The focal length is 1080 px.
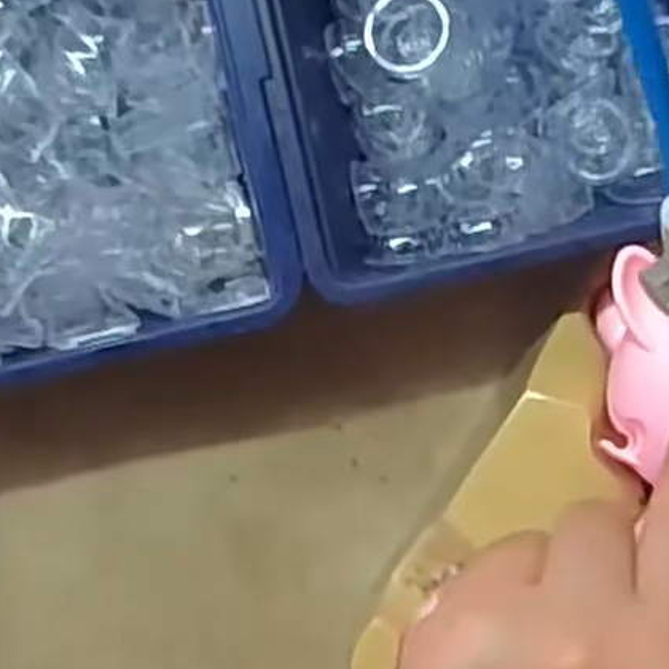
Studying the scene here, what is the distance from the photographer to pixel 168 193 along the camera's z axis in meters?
0.335

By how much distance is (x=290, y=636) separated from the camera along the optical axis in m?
0.340

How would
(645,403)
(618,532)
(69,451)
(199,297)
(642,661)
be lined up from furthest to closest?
(69,451), (199,297), (645,403), (618,532), (642,661)

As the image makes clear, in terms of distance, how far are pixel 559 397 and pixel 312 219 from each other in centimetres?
8.3

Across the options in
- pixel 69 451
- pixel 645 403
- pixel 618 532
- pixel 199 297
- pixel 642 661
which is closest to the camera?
pixel 642 661

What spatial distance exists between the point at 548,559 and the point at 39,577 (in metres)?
0.198

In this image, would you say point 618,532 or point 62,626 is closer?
point 618,532

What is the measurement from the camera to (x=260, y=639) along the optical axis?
1.116ft

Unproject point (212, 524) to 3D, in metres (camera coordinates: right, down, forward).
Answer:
(-0.039, 0.061, 0.347)

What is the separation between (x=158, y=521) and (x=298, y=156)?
13.0 centimetres

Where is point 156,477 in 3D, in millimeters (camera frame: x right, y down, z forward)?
(-57, 46, 355)

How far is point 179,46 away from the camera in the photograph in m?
0.344

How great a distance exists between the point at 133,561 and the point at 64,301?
3.45 inches

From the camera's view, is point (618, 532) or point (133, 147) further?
point (133, 147)

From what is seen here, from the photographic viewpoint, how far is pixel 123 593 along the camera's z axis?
349 mm

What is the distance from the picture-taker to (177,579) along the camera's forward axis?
0.346 meters

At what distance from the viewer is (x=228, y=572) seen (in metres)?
0.344

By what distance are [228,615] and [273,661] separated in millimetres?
20

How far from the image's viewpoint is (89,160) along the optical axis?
1.114 feet

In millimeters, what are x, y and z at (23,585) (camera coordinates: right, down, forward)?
(-101, 82, 359)

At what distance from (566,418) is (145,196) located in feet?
0.471

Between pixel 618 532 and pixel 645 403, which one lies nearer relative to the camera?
pixel 618 532

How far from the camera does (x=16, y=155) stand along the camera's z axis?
0.335 metres
